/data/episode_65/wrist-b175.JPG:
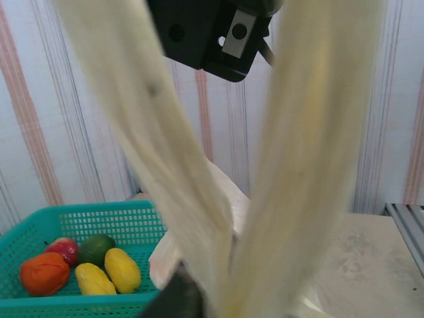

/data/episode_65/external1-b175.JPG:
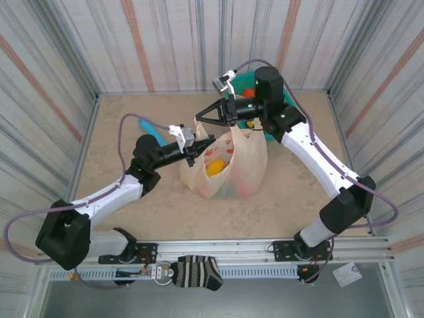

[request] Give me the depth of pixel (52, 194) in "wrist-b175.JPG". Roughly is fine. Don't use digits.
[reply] twenty-four inches
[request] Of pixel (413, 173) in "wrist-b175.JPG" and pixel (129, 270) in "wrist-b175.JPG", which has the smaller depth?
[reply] pixel (129, 270) in "wrist-b175.JPG"
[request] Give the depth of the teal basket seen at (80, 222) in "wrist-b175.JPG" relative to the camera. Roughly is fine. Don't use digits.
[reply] twenty-three inches
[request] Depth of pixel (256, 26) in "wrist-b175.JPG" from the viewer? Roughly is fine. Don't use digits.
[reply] four inches
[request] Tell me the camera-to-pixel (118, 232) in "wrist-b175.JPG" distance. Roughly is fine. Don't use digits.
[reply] twenty-three inches
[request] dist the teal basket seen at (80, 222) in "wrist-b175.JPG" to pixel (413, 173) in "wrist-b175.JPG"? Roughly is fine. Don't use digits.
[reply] thirty-one inches
